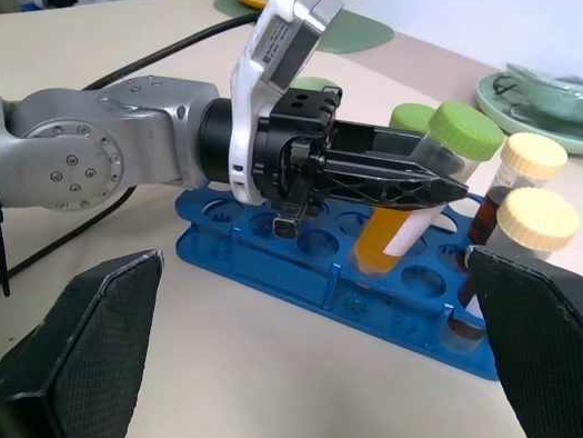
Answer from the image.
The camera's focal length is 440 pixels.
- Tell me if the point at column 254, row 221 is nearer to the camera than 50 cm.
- Yes
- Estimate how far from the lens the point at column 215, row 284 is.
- That's 30.7 cm.
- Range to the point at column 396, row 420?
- I'd say 24.5 cm.
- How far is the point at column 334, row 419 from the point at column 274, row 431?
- approx 3.4 cm
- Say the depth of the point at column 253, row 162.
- I'd say 22.4 cm.
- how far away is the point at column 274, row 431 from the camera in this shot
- Approximately 23.1 cm.
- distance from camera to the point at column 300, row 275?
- The point at column 300, row 275 sits about 28.2 cm away.
